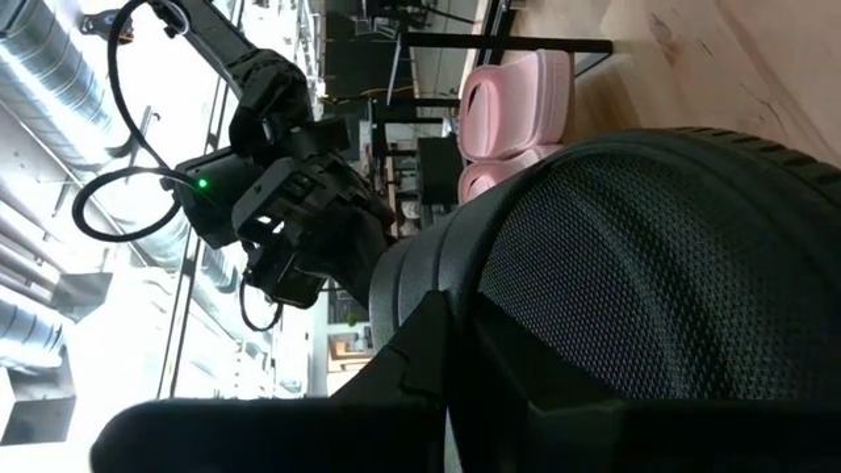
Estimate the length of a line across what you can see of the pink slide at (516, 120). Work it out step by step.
True size ≈ 8.9 cm
Edge pixels: (516, 62), (516, 155)
Apparent size = 155 − 62 = 93 px
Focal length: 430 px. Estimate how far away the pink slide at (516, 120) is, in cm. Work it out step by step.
Distance = focal length × true size ÷ apparent size = 430 × 8.9 ÷ 93 = 41.2 cm
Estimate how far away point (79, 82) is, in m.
1.99
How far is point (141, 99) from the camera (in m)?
2.58
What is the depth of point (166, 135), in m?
2.81
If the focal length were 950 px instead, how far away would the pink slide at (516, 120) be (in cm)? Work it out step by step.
Distance = focal length × true size ÷ apparent size = 950 × 8.9 ÷ 93 = 90.9 cm
